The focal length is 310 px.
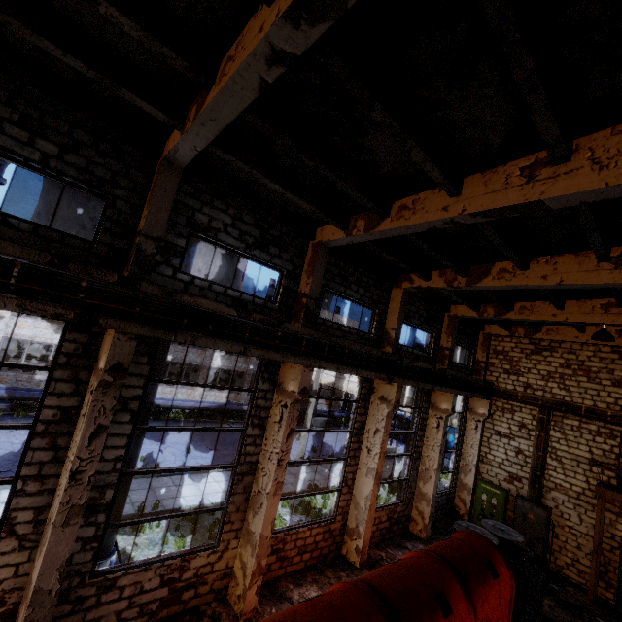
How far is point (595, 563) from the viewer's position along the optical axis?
11.9 metres

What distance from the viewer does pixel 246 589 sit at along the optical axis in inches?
310

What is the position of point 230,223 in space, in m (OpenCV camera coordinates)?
(-2.06, -2.26, 7.99)

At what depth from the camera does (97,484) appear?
6.38 m

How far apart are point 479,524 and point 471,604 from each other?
9.57 m

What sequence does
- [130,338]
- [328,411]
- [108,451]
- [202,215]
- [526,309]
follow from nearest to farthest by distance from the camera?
[130,338] < [108,451] < [202,215] < [526,309] < [328,411]

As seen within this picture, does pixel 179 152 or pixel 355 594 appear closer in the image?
pixel 179 152

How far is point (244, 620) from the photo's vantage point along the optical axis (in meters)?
7.77

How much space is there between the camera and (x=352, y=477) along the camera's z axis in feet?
37.4

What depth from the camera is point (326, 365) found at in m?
8.98

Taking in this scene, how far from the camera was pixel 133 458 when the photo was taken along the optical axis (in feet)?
25.2

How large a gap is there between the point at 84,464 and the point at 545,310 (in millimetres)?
15160

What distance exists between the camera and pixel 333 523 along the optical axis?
1088cm

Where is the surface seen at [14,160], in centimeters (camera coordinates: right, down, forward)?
(-521, -263, 546)

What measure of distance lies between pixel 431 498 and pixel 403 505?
4.19ft

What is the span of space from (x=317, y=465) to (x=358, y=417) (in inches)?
463

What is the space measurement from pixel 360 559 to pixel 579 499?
1047cm

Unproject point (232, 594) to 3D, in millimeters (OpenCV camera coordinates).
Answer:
(-2066, 7480, 8211)

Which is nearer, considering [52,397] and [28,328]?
[52,397]

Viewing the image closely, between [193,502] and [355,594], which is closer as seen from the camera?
[355,594]

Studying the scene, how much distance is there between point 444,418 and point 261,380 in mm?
9582

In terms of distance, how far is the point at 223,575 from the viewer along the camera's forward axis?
8.26m

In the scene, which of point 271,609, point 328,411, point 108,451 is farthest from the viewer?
point 328,411
